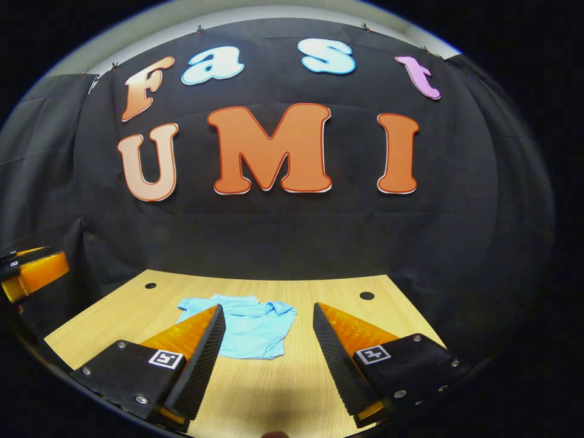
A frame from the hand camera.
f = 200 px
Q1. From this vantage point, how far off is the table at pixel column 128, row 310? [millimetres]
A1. Maybe 386 millimetres.

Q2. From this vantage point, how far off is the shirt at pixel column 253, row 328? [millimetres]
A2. Maybe 407 millimetres.

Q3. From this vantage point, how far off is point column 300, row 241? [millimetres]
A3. Maybe 634 millimetres.

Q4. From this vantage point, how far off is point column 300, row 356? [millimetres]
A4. Maybe 321 millimetres.

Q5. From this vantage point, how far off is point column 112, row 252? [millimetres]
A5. Maybe 535 millimetres.

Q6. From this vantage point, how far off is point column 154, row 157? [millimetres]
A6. Maybe 517 millimetres.

